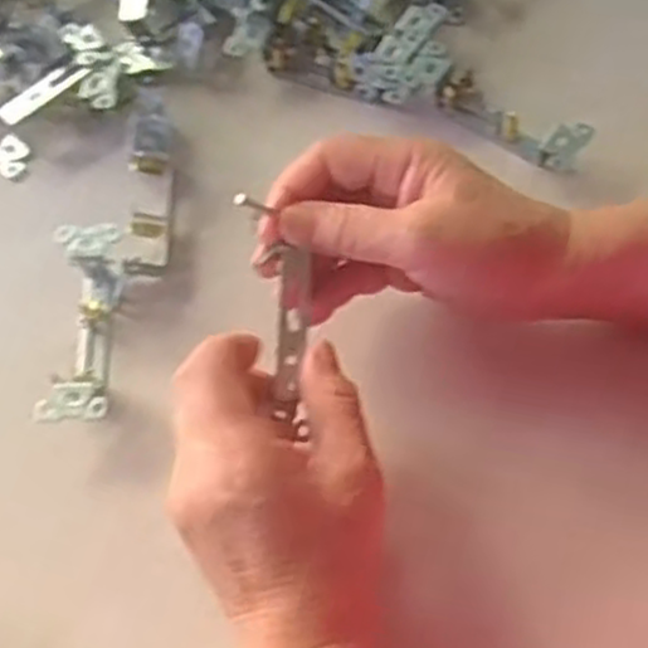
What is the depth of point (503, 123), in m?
0.502
